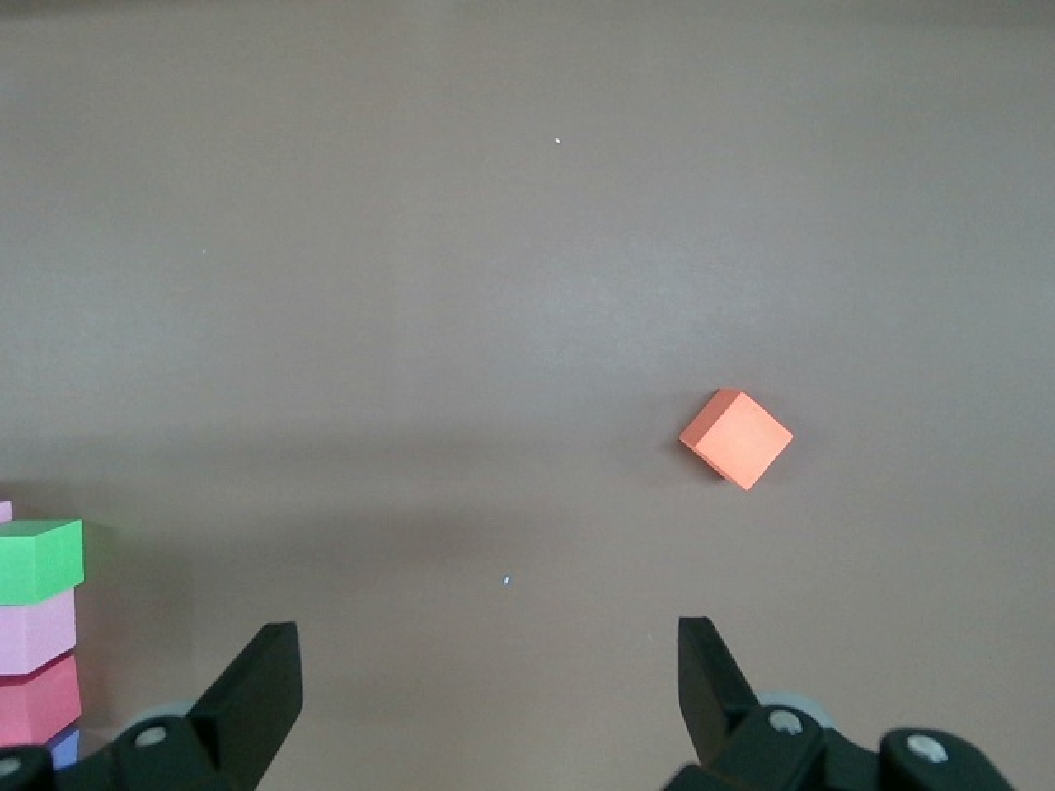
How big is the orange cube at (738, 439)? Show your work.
Real size ≈ 7.5 cm
Endpoints: (703, 408), (769, 466)
Size in the image = √((769 - 703)² + (466 - 408)²) = 88 px
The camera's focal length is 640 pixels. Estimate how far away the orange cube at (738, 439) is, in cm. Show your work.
Depth = focal length × real size / size in the image = 640 × 7.5 / 88 = 54.5 cm
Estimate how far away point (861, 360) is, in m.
0.587
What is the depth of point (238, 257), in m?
0.580
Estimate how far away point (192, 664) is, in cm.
59.9
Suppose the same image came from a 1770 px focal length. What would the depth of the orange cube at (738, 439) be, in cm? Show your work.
Depth = focal length × real size / size in the image = 1770 × 7.5 / 88 = 150.9 cm
